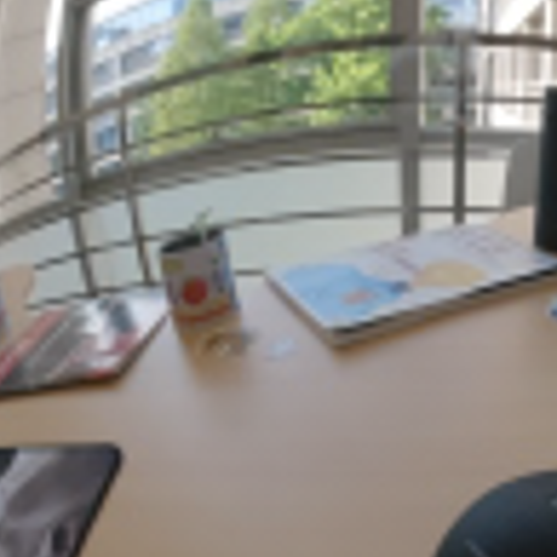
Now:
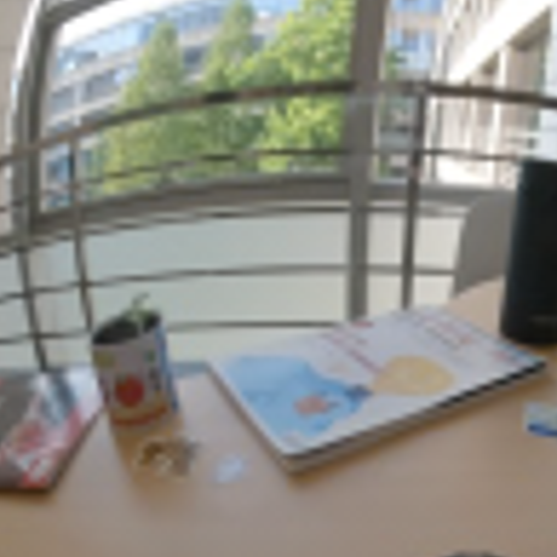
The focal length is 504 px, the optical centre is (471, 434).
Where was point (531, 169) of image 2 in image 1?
[552, 95]
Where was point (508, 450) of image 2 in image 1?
[531, 330]
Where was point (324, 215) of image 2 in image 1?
[375, 161]
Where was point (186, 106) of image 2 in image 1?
[229, 68]
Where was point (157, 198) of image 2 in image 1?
[208, 154]
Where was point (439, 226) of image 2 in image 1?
[487, 168]
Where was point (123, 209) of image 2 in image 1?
[174, 167]
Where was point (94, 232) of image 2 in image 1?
[146, 191]
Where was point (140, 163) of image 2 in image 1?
[187, 126]
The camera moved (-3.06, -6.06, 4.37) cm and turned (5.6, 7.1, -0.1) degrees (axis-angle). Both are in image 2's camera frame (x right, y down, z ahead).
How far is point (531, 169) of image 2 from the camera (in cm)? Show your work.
In image 1: (552, 95)
Lens distortion: too large to triangulate
Depth ≈ 47.8 cm
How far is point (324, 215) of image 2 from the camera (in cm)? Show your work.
In image 1: (375, 161)
Lens distortion: too large to triangulate
Depth ≈ 153.2 cm
